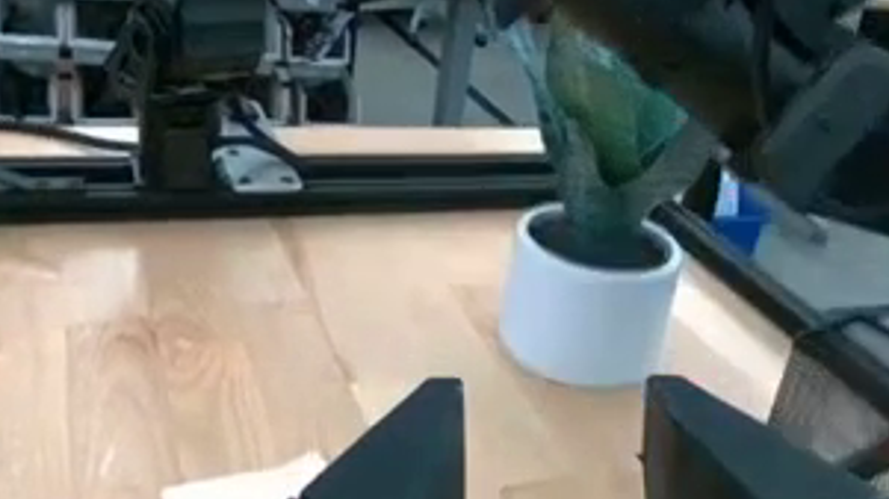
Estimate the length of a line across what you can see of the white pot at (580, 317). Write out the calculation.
True size ≈ 9.3 cm
Opposite edges: (506, 282), (667, 316)
Size in the image = √((667 - 506)² + (316 - 282)²) = 165 px
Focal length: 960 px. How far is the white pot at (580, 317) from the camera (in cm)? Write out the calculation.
Depth = focal length × true size / size in the image = 960 × 9.3 / 165 = 54.1 cm
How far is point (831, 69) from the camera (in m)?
0.314
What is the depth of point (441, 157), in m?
0.788
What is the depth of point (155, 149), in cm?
65.0
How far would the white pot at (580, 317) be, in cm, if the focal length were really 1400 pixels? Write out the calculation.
Depth = focal length × true size / size in the image = 1400 × 9.3 / 165 = 78.9 cm
